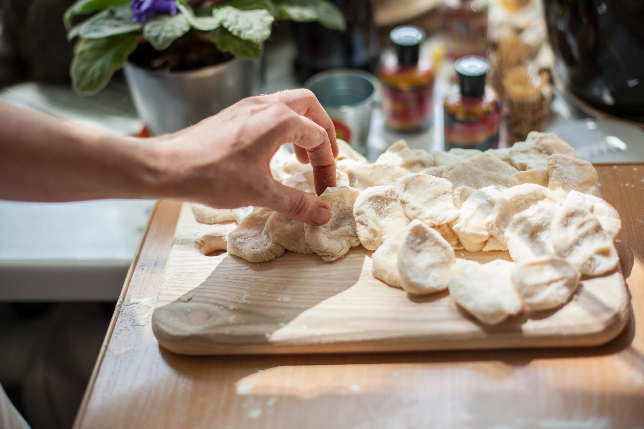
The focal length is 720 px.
Based on the photo, the length of the bottle with black cap at (407, 82) is estimated at 11 centimetres.
For the bottle with black cap at (407, 82), the width is 6 centimetres.
Of the metal flower pot and the pale dough scrap at (336, 226), the camera is farther from the metal flower pot.
The wooden cutting board at (348, 307) lies at a distance from the metal cup at (347, 102) of about 31 centimetres.
Measured in 3D, the distance from the metal flower pot at (190, 92) to the pale dough scrap at (336, 226) is 22 centimetres.
Comparing the real dimensions of the metal cup and the metal flower pot, the bigger is the metal flower pot.
